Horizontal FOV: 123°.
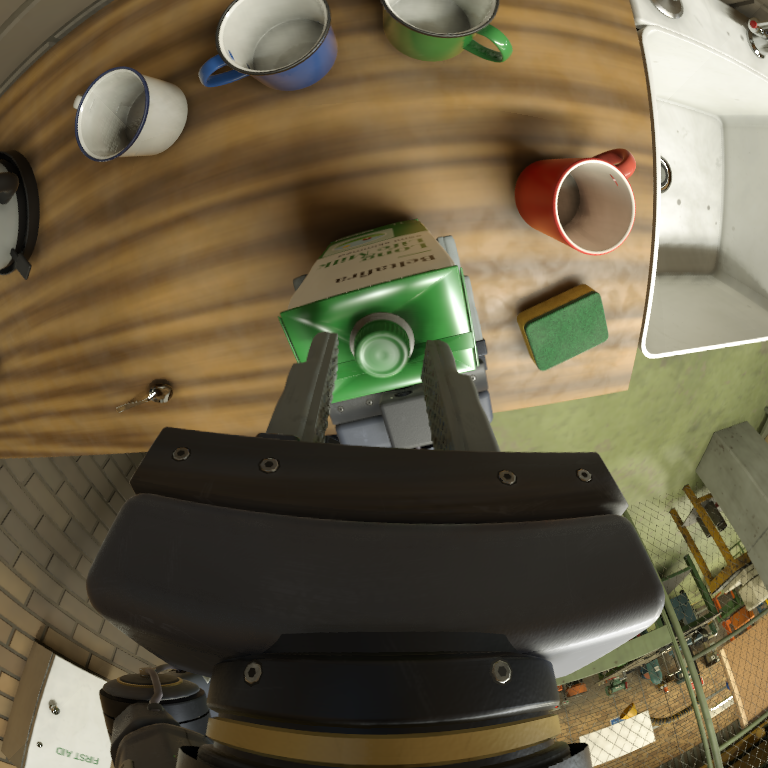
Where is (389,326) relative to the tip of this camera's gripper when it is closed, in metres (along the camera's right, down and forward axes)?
(0.004, -0.013, -0.002)

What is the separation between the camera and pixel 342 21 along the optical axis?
206mm

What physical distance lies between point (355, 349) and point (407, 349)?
0.94 inches

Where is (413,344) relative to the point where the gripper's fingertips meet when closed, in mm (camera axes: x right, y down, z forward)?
(16, -6, 13)

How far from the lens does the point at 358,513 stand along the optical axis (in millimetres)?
62

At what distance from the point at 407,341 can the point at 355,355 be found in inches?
0.98

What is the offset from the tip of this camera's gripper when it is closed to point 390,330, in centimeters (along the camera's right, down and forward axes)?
(0.4, -1.1, -0.4)

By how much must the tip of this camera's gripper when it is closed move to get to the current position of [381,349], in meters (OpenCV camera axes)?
(0.000, -0.003, 0.000)

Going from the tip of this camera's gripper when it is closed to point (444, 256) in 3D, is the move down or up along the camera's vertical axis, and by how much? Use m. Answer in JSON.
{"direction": "up", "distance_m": 0.051}

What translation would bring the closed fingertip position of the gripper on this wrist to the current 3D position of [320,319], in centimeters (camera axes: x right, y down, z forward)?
(-2.9, -1.8, 0.7)

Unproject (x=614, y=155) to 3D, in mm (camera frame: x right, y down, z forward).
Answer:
(205, -203, 227)

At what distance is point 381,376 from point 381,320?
27mm

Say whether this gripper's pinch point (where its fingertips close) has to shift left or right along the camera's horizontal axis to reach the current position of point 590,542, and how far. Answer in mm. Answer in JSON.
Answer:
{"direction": "right", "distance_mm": 42}

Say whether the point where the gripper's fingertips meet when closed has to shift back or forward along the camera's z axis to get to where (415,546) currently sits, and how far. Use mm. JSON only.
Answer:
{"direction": "back", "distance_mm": 107}

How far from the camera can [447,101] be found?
0.830 ft

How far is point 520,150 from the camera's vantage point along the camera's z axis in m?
0.276

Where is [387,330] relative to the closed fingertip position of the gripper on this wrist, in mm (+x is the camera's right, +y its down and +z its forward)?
(3, -11, -4)

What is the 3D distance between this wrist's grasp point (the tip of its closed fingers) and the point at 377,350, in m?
0.003

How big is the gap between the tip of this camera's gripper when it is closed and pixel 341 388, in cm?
3.9

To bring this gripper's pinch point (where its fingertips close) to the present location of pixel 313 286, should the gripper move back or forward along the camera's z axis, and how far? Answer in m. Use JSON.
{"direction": "forward", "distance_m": 0.026}
